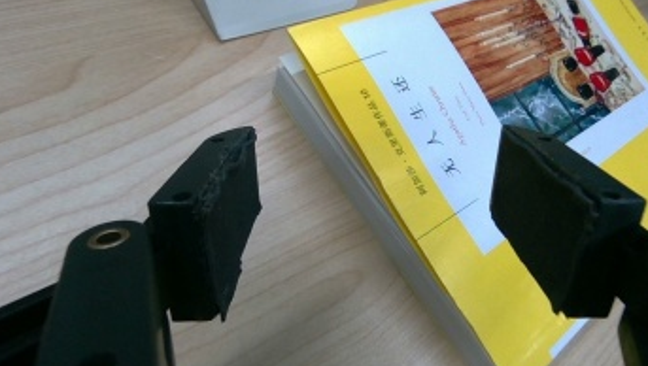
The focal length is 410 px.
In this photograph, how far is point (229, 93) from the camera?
17.9 cm

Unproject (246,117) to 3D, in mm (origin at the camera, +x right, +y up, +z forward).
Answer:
(-32, 28, 175)

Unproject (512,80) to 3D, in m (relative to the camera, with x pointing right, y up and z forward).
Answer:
(0.087, 0.047, 0.181)

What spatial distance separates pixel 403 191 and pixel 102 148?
4.40 inches

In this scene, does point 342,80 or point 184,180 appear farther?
point 342,80

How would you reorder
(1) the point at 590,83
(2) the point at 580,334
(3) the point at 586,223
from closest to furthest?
(3) the point at 586,223 → (2) the point at 580,334 → (1) the point at 590,83

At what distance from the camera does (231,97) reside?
17.8 cm

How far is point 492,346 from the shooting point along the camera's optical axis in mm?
132

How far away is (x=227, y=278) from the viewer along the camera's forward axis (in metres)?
0.09

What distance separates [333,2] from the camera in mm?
219

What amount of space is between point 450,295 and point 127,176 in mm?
121

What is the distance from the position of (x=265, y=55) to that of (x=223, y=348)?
0.417ft

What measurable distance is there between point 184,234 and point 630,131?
217 millimetres

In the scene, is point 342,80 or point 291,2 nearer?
point 342,80

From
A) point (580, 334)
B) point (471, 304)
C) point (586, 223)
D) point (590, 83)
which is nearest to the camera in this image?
point (586, 223)

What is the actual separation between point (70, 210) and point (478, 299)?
14.1 centimetres

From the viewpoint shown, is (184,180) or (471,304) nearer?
(184,180)

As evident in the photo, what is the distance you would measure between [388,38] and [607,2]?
15.9 centimetres

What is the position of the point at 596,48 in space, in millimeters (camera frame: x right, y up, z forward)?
(147, 73, 208)

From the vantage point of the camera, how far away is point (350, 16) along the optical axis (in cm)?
16.4

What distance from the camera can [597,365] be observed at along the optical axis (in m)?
0.15

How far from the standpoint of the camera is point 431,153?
0.15 metres

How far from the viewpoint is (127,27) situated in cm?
18.4
